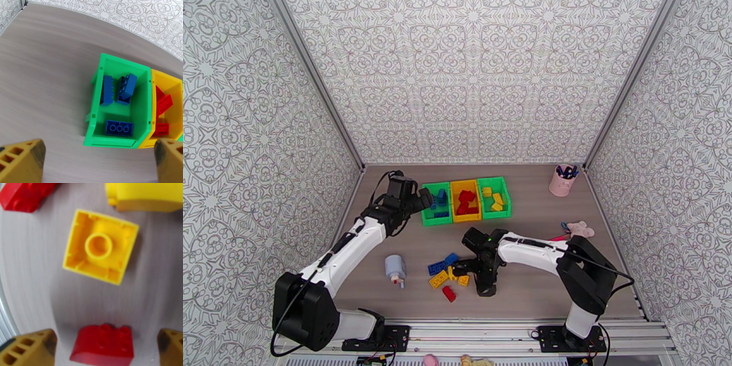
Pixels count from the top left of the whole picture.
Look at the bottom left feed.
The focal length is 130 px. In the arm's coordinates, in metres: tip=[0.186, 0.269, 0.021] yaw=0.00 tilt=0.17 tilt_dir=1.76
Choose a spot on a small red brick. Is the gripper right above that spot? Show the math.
Small red brick: at (103, 344)
Spot straight below the gripper: (111, 338)
Error right in the image ≈ -0.006 m
Error up in the image ≈ 0.003 m
Image right, in the arm's axes = (cos(yaw), sin(yaw)) = (cos(0.00), sin(0.00)) = (1.000, 0.000)
Image up, in the arm's axes = (-sin(yaw), cos(yaw)) = (0.000, 1.000)
Move = error right × image right + error up × image up = -0.006 × (1.000, 0.000) + 0.003 × (0.000, 1.000) = (-0.006, 0.003) m
Goal = tip + move = (0.186, 0.269) + (-0.006, 0.003) = (0.180, 0.272) m
Length of the move = √((-0.006)² + 0.003²) = 0.007 m
Lined up (within 0.02 m)? 0.007 < 0.02, so yes
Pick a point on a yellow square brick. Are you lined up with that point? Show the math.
Yellow square brick: at (100, 246)
Spot straight below the gripper: (111, 338)
Error right in the image ≈ -0.006 m
Error up in the image ≈ 0.068 m
Image right, in the arm's axes = (cos(yaw), sin(yaw)) = (cos(0.00), sin(0.00)) = (1.000, 0.000)
Image up, in the arm's axes = (-sin(yaw), cos(yaw)) = (0.000, 1.000)
Move = error right × image right + error up × image up = -0.006 × (1.000, 0.000) + 0.068 × (0.000, 1.000) = (-0.006, 0.068) m
Goal = tip + move = (0.186, 0.269) + (-0.006, 0.068) = (0.180, 0.337) m
Length of the move = √((-0.006)² + 0.068²) = 0.068 m
Lined up (within 0.02 m)? 0.068 ≥ 0.02, so no
